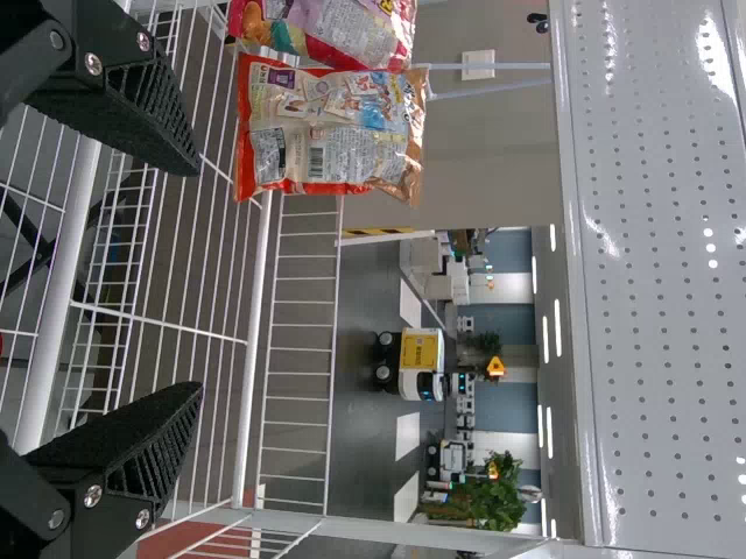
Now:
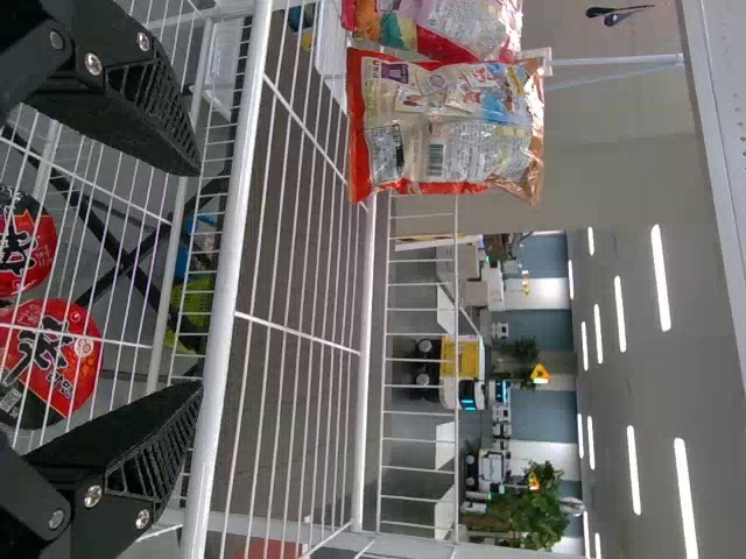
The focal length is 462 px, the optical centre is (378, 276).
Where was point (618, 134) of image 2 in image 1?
hidden
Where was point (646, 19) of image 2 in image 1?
hidden
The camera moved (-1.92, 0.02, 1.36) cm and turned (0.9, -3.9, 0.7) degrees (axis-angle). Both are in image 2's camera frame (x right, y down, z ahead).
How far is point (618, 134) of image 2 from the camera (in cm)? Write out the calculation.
Same point in image 1: hidden, so can't triangulate
Depth ≈ 151.0 cm
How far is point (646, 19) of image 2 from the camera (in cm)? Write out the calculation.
Same point in image 1: hidden, so can't triangulate
Depth ≈ 155.5 cm
